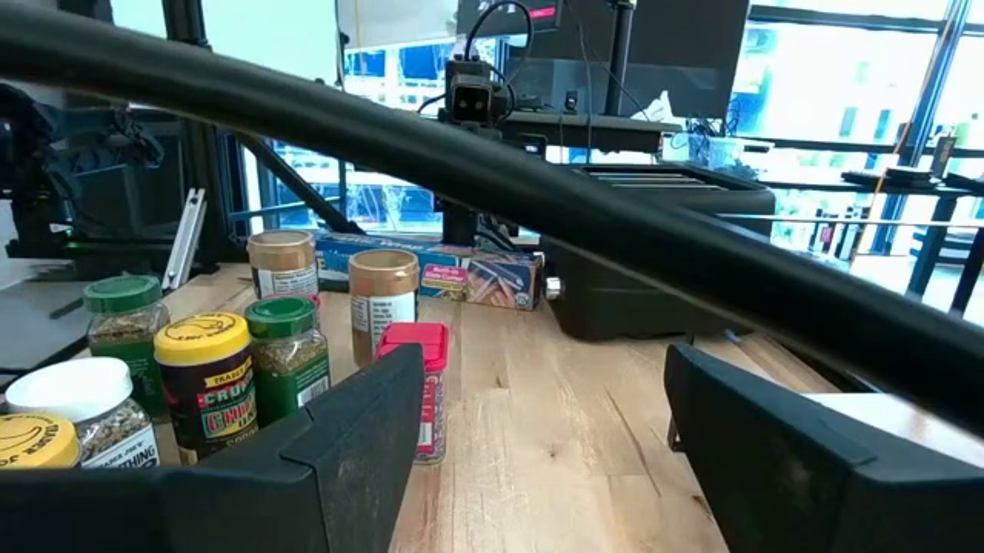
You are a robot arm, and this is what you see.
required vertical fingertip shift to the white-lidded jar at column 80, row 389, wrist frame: 74 millimetres down
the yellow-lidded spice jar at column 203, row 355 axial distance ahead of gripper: 147 millimetres
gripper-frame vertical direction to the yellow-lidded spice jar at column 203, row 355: down
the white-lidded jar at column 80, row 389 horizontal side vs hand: left
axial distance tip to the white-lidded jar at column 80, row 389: 103 millimetres
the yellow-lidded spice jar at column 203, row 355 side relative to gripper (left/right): left
